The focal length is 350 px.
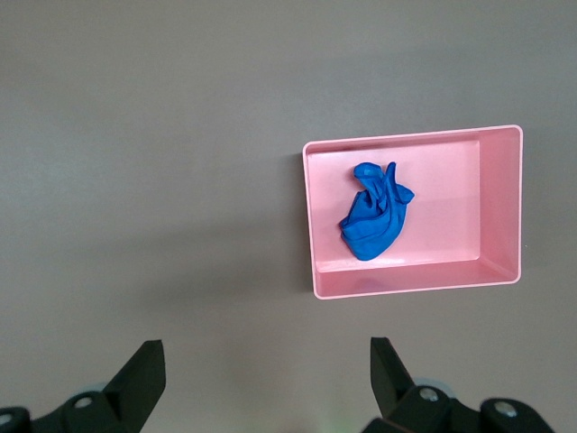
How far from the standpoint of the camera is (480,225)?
2.031ft

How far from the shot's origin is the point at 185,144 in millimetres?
604

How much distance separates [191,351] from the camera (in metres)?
0.666

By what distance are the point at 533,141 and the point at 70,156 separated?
0.807 meters

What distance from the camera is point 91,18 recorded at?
573 mm

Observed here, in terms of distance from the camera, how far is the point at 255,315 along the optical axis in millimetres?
653

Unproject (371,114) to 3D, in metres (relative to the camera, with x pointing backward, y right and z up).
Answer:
(-0.593, 0.138, 0.177)

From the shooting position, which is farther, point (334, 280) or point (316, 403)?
point (316, 403)

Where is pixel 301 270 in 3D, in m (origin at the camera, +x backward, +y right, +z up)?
(-0.638, 0.020, -0.095)

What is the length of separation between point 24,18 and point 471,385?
1032 millimetres

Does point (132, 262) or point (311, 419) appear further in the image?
point (311, 419)

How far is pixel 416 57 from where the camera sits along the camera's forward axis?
57.7cm

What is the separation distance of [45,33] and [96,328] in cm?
52.7

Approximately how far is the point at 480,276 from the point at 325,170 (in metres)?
0.308

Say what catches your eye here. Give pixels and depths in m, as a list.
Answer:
- pink bin (415, 280): 0.572 m
- blue cloth (374, 221): 0.585 m

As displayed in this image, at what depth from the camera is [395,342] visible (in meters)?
0.659

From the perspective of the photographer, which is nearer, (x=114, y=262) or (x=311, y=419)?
(x=114, y=262)

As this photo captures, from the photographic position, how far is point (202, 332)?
2.163ft
